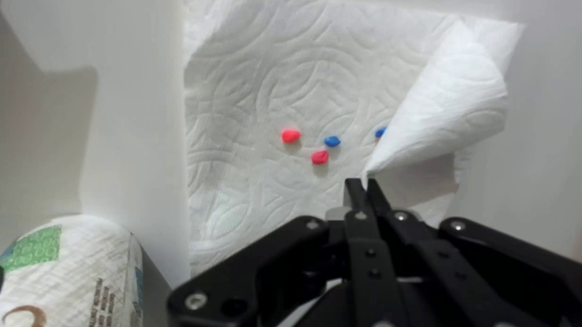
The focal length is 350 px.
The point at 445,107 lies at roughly 16.0 centimetres from the camera.
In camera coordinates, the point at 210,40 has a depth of 15.1 centimetres.
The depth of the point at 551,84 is 20.7 centimetres.
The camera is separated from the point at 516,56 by 19.2 centimetres.
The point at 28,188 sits 16.3 centimetres from the camera.
